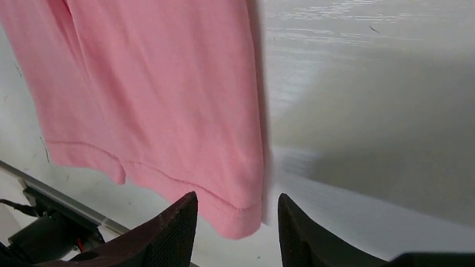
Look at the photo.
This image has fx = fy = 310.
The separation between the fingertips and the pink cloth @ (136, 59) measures 0.103 m.
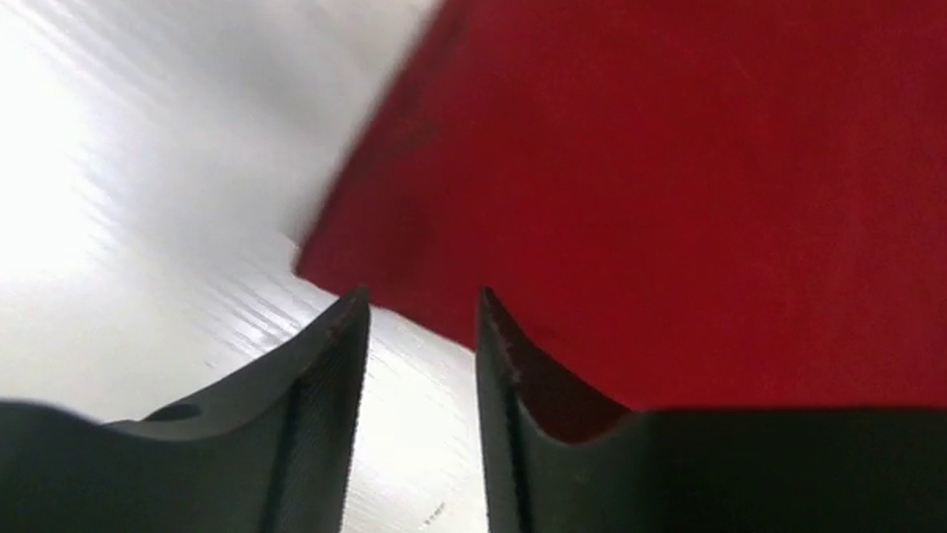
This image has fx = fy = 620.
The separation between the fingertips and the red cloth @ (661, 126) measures 0.112 m.
